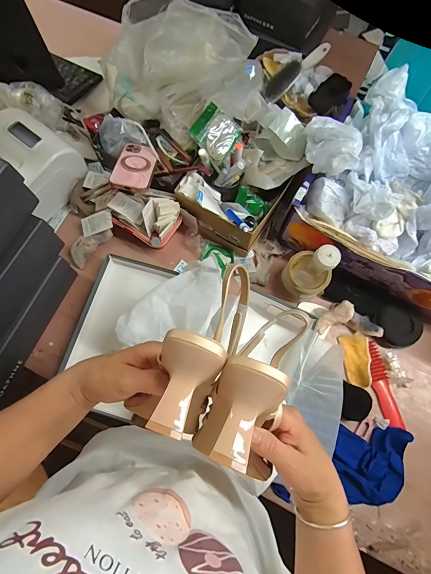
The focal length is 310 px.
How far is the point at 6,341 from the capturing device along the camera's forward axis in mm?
531

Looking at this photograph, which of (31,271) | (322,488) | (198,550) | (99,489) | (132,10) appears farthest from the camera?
(132,10)

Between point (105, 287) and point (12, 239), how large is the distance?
20.9cm

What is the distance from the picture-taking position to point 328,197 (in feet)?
1.827

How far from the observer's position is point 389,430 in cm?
58.3

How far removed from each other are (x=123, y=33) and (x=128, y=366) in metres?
0.731

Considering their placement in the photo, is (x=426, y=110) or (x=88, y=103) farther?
(x=88, y=103)

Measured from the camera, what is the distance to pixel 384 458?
564mm

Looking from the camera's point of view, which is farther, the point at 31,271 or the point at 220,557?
the point at 31,271

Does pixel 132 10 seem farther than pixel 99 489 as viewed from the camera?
Yes

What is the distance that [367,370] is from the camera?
0.599 meters

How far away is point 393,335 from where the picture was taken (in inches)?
24.65

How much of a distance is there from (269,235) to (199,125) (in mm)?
271

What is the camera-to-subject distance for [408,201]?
1.845 feet

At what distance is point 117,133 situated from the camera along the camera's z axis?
64.5 centimetres

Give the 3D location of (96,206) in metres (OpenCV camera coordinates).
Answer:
(-0.259, -0.174, 0.662)

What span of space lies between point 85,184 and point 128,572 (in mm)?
685

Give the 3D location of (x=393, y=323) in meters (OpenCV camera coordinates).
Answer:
(0.358, 0.074, 0.623)

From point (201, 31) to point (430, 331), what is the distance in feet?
2.445

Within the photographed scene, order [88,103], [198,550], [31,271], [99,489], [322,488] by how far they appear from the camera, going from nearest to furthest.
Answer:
[198,550]
[99,489]
[322,488]
[31,271]
[88,103]

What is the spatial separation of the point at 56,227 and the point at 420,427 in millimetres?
881

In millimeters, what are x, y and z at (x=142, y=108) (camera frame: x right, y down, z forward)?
(-156, -380, 653)

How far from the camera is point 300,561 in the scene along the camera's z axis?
31.5 centimetres
